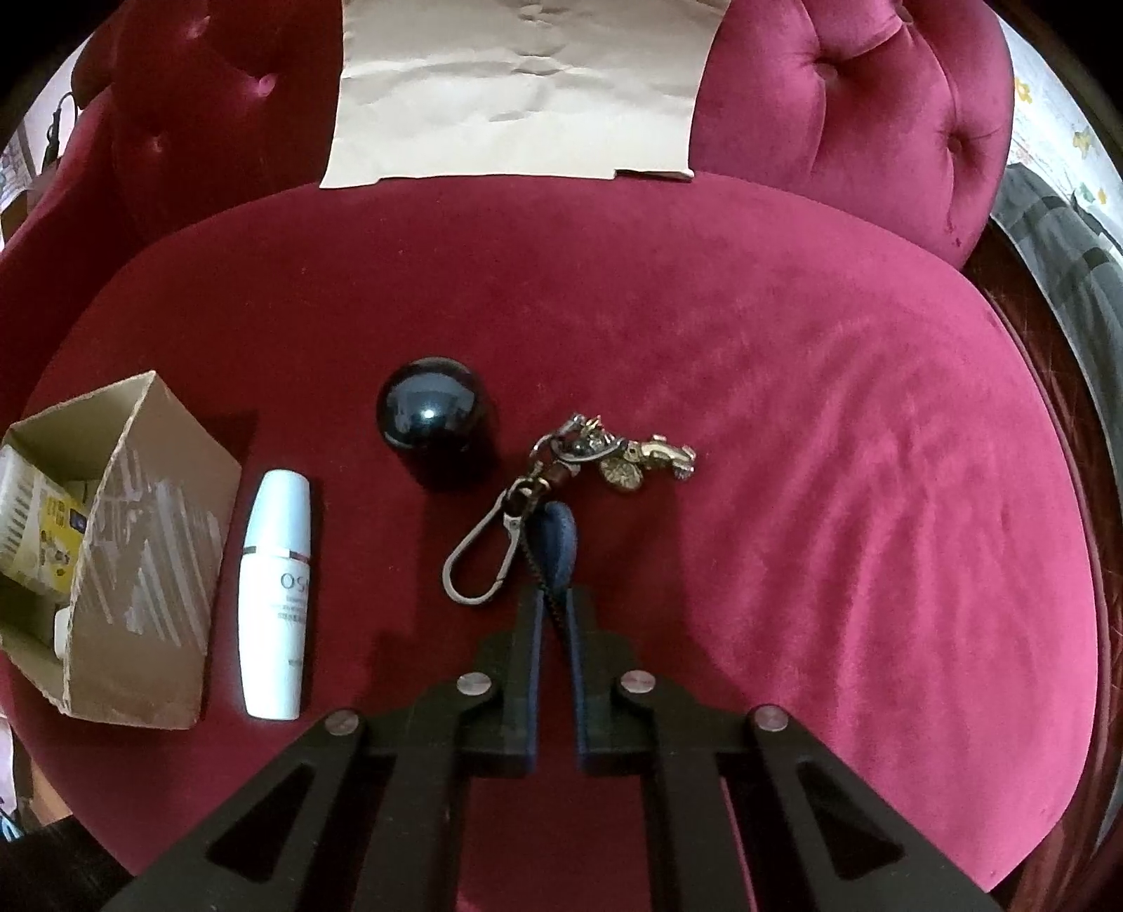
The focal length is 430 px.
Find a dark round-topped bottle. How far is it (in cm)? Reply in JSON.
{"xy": [434, 407], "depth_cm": 12.4}
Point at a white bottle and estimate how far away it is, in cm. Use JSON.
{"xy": [274, 577], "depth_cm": 11.8}
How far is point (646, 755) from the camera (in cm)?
6.4
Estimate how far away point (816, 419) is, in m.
0.17
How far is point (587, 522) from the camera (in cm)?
14.8
